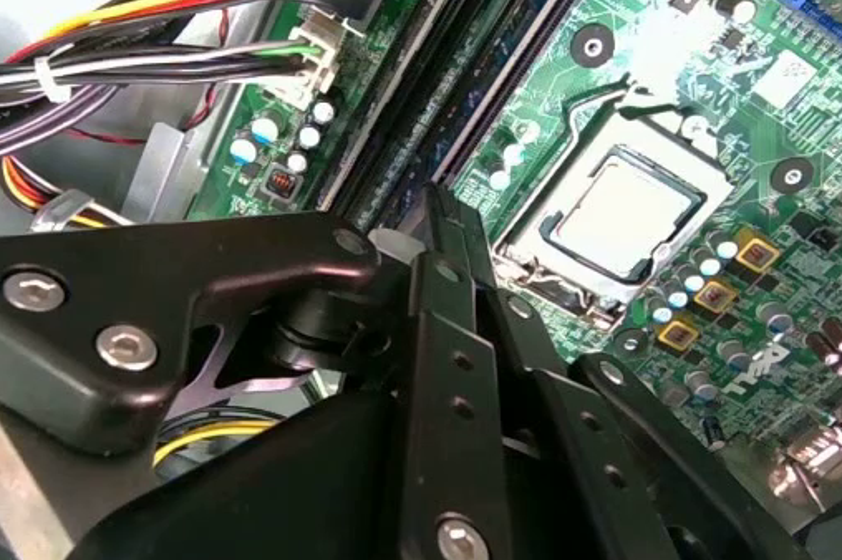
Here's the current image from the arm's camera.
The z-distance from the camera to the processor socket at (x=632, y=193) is 20 centimetres.
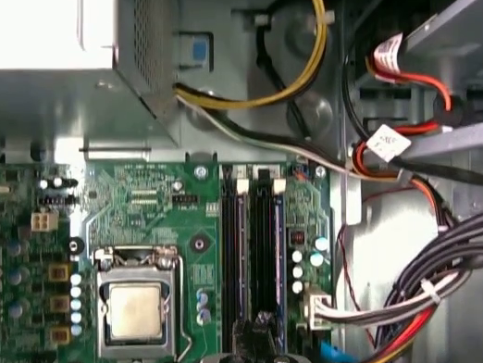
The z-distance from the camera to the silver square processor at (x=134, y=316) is 21 centimetres.
